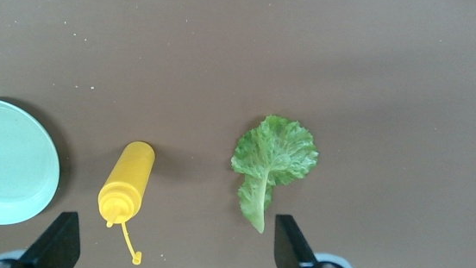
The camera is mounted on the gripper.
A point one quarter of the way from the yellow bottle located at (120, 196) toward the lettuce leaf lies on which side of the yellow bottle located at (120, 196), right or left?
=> Right
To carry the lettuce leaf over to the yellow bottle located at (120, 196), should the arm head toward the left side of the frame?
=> Yes
